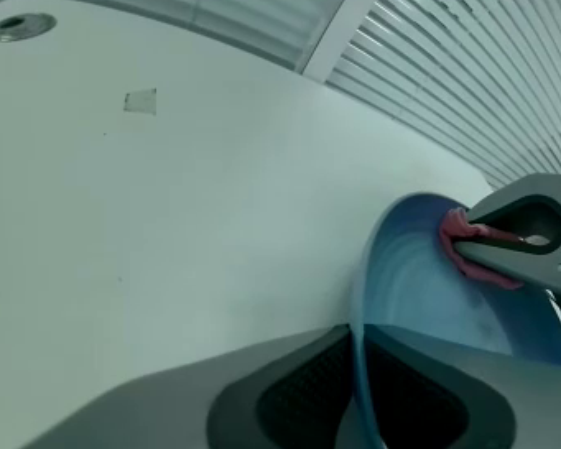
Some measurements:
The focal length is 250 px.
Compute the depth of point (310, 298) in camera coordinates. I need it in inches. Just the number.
5.1
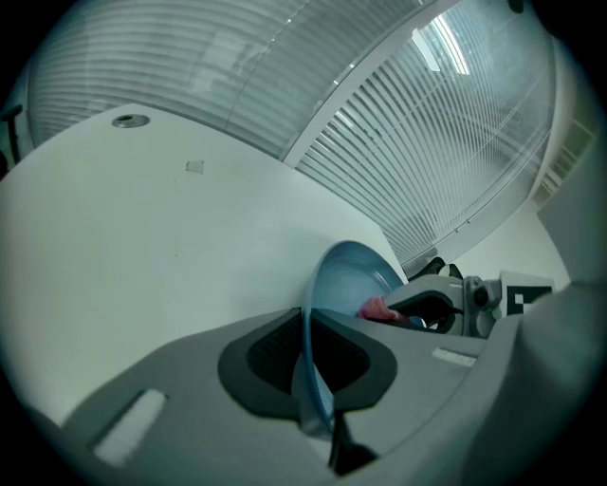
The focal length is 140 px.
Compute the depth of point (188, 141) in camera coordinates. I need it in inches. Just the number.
6.0
